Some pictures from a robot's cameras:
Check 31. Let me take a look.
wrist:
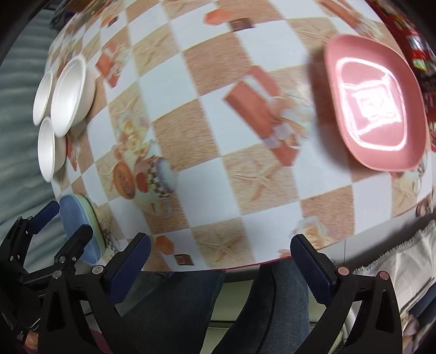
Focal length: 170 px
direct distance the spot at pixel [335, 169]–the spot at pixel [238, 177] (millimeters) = 107
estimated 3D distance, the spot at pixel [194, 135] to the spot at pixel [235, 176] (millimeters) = 63
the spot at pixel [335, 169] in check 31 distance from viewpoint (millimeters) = 146
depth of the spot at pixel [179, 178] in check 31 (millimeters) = 194
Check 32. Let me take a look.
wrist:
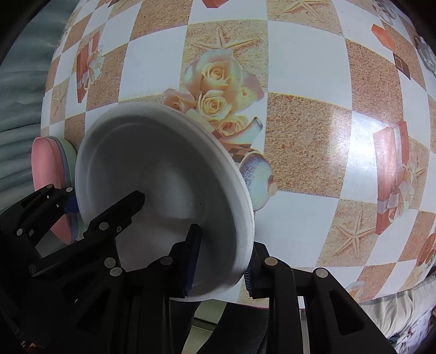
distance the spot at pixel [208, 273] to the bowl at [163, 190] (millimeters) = 73
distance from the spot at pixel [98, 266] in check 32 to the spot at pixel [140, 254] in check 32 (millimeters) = 59
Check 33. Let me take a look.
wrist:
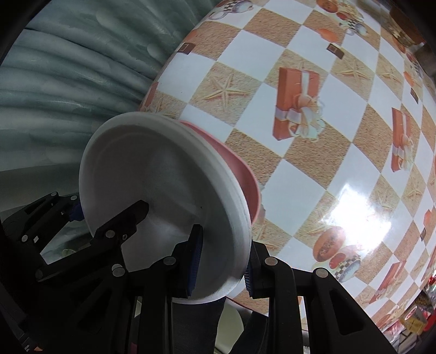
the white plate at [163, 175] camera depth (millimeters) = 125
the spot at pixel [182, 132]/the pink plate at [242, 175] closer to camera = spot at pixel [182, 132]
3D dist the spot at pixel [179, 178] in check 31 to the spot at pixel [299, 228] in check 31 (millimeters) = 152
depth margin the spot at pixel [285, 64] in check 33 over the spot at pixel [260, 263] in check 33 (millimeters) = 75
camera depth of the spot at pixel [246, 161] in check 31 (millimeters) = 170
